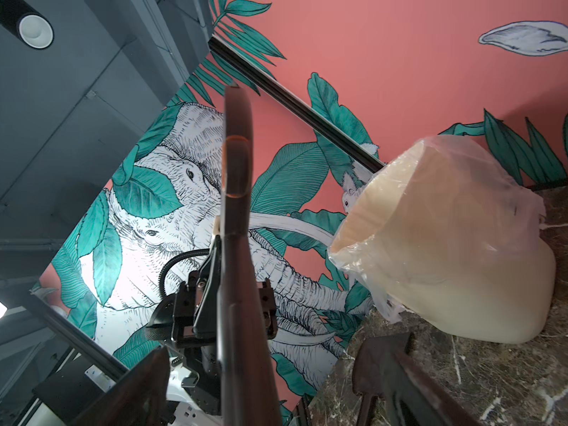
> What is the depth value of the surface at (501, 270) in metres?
0.337 m
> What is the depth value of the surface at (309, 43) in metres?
0.630 m
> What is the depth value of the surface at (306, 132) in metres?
0.867 m
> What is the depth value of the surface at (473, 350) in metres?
0.409 m
